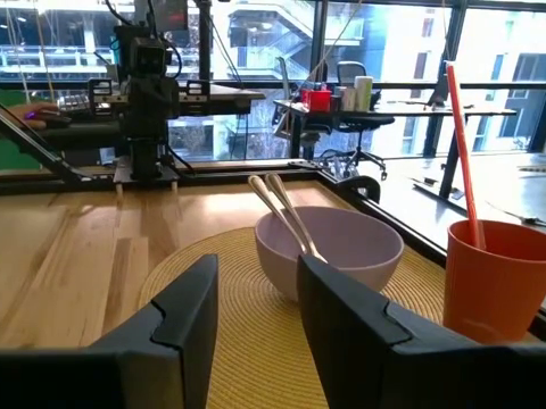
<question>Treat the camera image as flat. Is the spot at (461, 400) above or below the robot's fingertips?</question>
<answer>below</answer>
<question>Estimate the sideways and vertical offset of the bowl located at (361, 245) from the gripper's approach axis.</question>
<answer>right 13.8 cm, down 13.3 cm</answer>
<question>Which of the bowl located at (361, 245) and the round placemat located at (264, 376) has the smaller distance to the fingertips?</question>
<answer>round placemat</answer>
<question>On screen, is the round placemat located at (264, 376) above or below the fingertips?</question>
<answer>below</answer>
